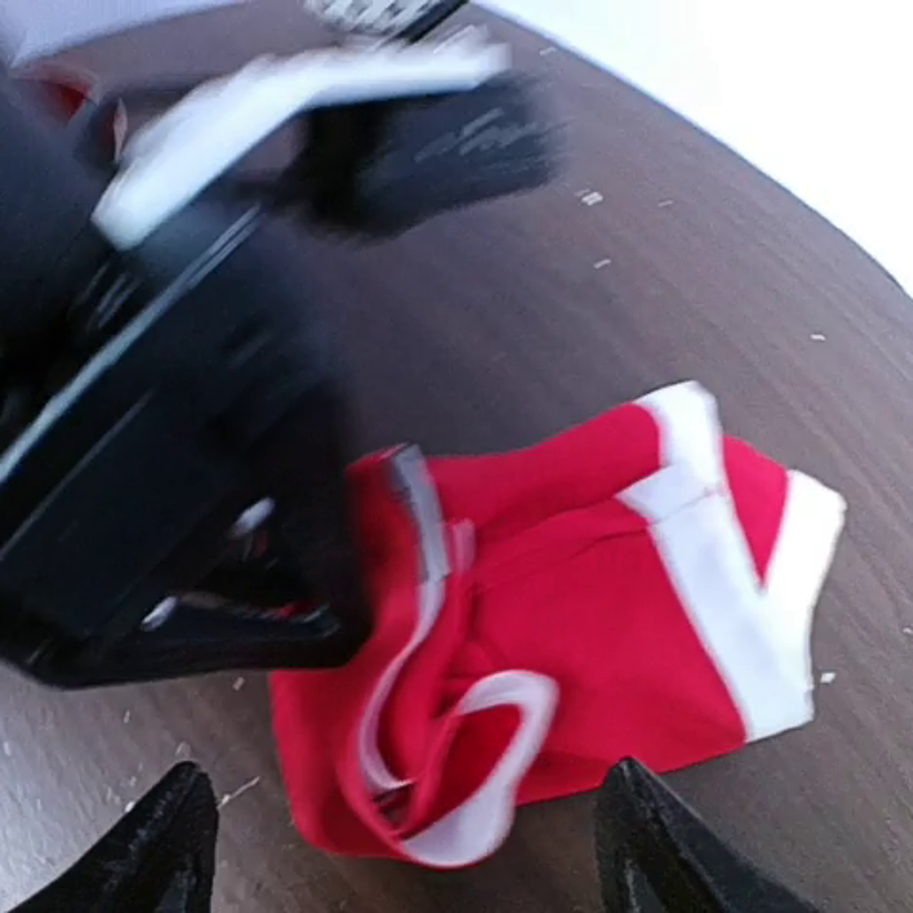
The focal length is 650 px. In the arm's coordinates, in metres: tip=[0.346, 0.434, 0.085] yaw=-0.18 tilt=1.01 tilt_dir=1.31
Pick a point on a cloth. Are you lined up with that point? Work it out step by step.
Cloth: pixel (598, 594)
Where the gripper would land if it went straight down: (389, 809)
Offset right in the picture: about 0.056 m
Offset up in the picture: about 0.053 m
Picture right, in the arm's axes = (cos(yaw), sin(yaw)) = (cos(-0.18), sin(-0.18)) = (0.984, -0.179)
Picture up, in the arm's axes = (-sin(yaw), cos(yaw)) = (0.179, 0.984)
Move = offset right * picture right + offset up * picture up = 0.056 * (0.984, -0.179) + 0.053 * (0.179, 0.984) = (0.065, 0.042) m
New position = tip + move = (0.346, 0.434) + (0.065, 0.042) = (0.411, 0.476) m
Length of the move = sqrt(0.065^2 + 0.042^2) = 0.077 m
Lined up (within 0.02 m)? 0.077 >= 0.02, so no
